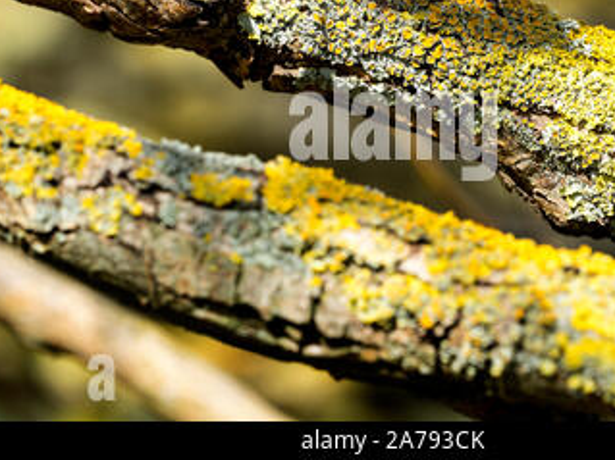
Query: Which object lies further away from the lens, the spot at column 508, row 104 or the yellow lichen seen at column 220, row 189?
Result: The spot at column 508, row 104.
Query: The spot at column 201, row 25 is how far from the camera?
Result: 10.9 inches.
Query: What's the distance to the spot at column 278, row 181 from the camera position?
Result: 9.8 inches.
